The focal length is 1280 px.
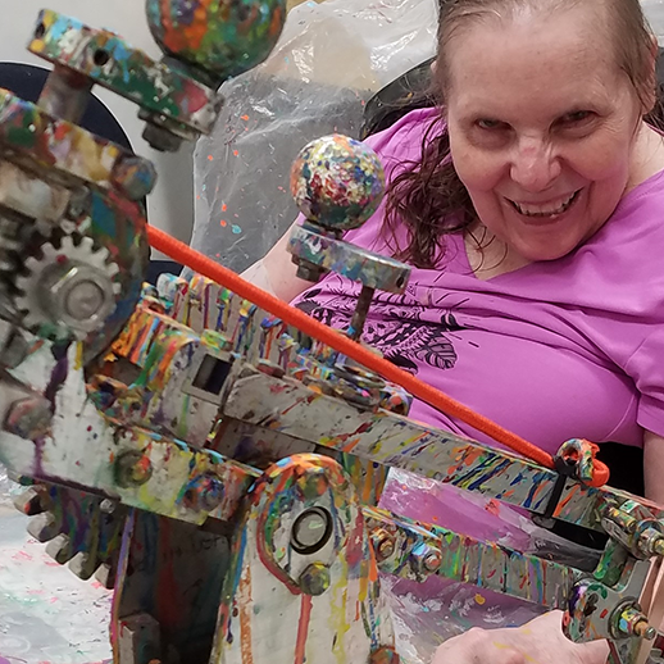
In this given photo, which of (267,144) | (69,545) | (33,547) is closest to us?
(69,545)

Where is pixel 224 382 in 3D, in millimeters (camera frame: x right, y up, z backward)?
(-43, -21, -524)

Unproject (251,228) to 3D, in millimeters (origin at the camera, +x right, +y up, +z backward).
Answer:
(-114, 148, -1844)

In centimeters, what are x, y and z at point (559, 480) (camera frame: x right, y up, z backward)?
(12, -8, -64)

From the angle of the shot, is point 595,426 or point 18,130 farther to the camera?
point 595,426

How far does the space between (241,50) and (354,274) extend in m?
0.12

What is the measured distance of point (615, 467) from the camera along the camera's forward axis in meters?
1.19

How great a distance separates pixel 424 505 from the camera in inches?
43.9

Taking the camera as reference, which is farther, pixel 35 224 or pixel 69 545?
pixel 69 545

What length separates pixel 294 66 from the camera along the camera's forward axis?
1877 mm

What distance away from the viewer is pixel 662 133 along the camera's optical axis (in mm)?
1290

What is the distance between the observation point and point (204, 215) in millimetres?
1901

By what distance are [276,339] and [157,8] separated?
6.2 inches

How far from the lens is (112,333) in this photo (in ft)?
1.57

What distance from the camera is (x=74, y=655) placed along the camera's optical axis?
2.83 feet

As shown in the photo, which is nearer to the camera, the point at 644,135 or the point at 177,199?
the point at 644,135

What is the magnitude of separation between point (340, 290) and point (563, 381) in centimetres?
29

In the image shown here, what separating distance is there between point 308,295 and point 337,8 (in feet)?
2.45

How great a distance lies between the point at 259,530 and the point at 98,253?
152mm

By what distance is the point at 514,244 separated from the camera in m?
1.24

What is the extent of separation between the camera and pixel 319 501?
0.56 m

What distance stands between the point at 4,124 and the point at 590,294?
84 centimetres

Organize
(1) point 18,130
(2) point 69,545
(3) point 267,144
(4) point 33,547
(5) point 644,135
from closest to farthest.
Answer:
1. (1) point 18,130
2. (2) point 69,545
3. (4) point 33,547
4. (5) point 644,135
5. (3) point 267,144
